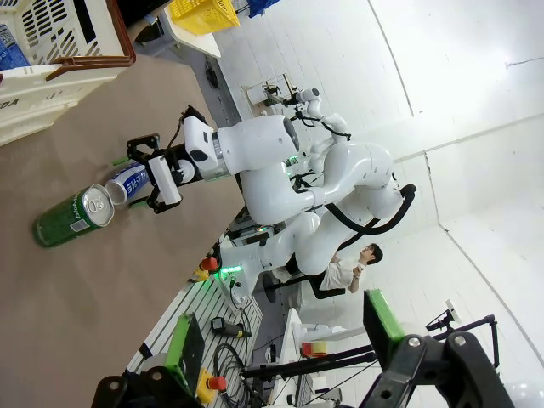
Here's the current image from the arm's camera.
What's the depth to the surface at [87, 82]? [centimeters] 30.0 centimeters
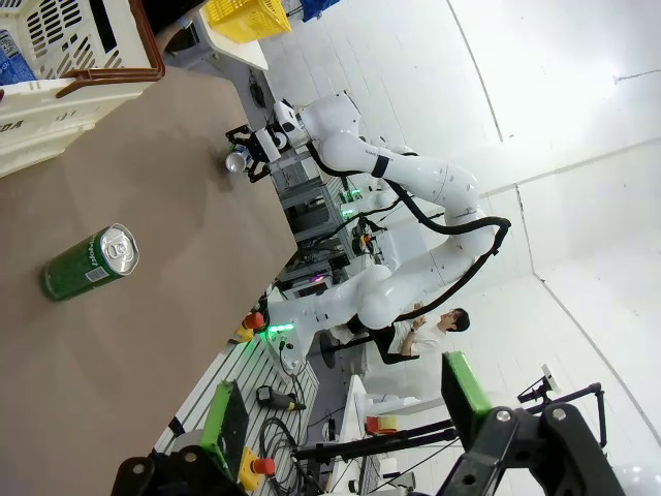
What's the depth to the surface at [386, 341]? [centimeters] 348.1 centimeters
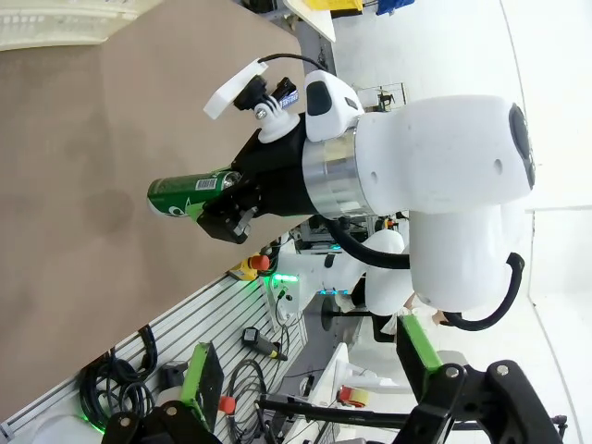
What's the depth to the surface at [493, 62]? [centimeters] 325.8 centimeters
